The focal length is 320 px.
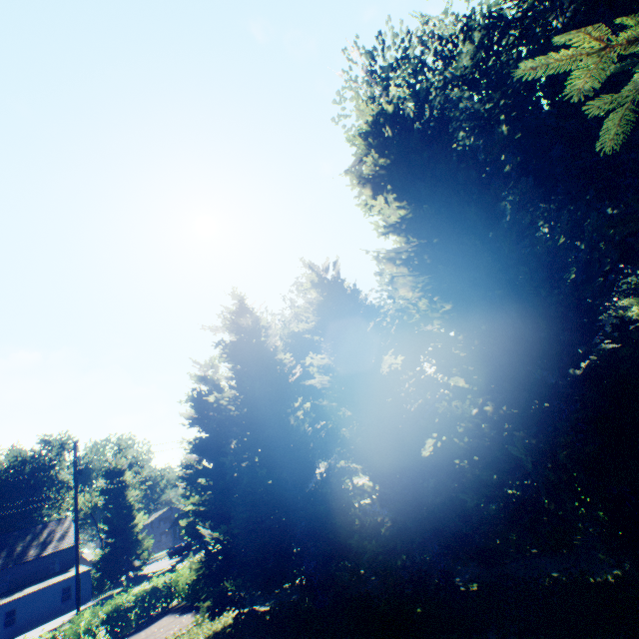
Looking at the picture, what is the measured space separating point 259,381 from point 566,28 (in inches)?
875

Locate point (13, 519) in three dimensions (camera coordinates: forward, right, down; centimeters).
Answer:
(4722, -4523, 2959)

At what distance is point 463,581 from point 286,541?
18.7 feet

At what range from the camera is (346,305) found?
41.0 feet

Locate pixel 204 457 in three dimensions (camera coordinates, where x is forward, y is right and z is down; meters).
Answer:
(16.44, -5.93, 7.11)

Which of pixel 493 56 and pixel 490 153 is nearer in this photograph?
pixel 490 153

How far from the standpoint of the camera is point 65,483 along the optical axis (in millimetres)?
57031

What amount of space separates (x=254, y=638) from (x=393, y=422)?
9347 mm

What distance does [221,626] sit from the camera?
13961 mm

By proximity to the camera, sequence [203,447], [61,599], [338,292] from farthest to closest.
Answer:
1. [61,599]
2. [203,447]
3. [338,292]

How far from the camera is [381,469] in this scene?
1060 centimetres

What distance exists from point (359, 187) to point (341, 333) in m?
5.36

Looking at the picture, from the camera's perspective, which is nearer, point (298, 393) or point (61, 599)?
point (298, 393)

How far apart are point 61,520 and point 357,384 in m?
62.2

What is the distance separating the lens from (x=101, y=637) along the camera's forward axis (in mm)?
18797

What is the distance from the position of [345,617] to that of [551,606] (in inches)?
251

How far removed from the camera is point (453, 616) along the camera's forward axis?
8086mm

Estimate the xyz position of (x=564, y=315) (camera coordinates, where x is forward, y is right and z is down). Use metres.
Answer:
(6.86, 5.27, -0.10)

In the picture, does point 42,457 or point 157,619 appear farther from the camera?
point 42,457

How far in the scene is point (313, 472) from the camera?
13.4m

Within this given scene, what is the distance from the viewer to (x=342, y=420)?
34.9 feet

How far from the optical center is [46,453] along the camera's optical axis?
57781mm

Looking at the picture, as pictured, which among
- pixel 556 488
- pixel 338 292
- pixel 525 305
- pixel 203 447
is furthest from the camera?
pixel 203 447
